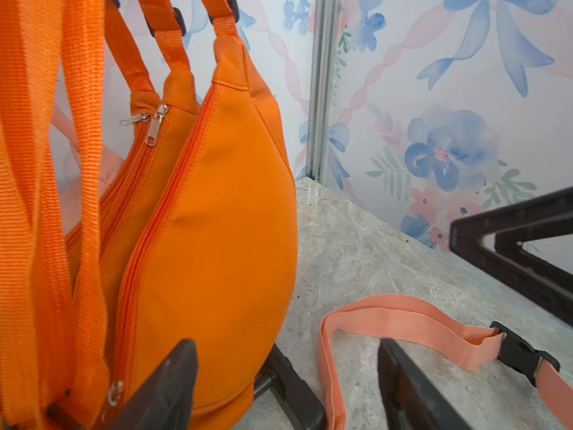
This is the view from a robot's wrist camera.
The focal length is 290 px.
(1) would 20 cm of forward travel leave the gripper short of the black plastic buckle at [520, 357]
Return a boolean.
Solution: false
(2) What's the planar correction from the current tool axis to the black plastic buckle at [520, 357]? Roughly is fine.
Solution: 26 cm right and 23 cm down
